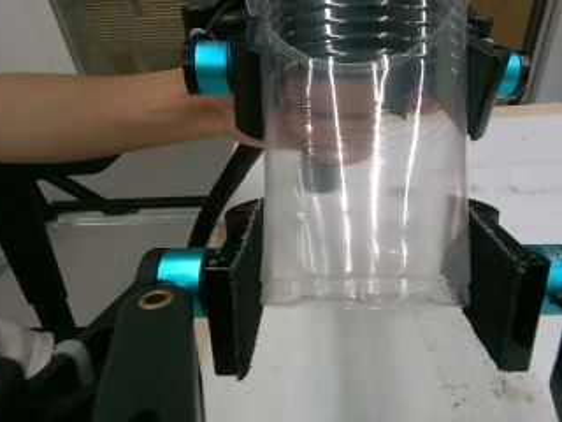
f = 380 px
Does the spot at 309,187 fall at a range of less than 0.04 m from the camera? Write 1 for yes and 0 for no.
0

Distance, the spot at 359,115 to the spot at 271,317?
~0.205 m

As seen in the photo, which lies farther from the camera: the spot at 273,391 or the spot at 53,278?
the spot at 53,278

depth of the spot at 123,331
~0.066 m

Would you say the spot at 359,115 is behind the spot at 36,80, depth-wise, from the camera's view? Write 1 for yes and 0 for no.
0

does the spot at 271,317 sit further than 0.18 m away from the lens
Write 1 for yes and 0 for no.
1

